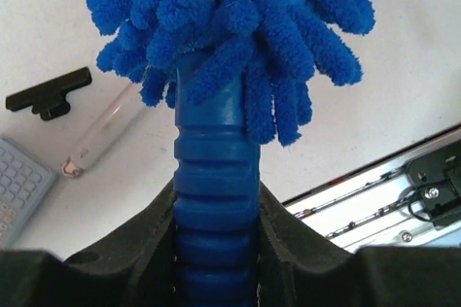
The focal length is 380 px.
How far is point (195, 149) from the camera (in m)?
0.108
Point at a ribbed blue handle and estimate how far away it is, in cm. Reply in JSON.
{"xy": [216, 175], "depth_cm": 10.7}
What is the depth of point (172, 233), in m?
0.104
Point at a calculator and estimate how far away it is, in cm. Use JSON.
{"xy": [2, 193], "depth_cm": 40.4}
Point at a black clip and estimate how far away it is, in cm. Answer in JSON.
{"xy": [48, 96], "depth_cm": 42.2}
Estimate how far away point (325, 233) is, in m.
0.391
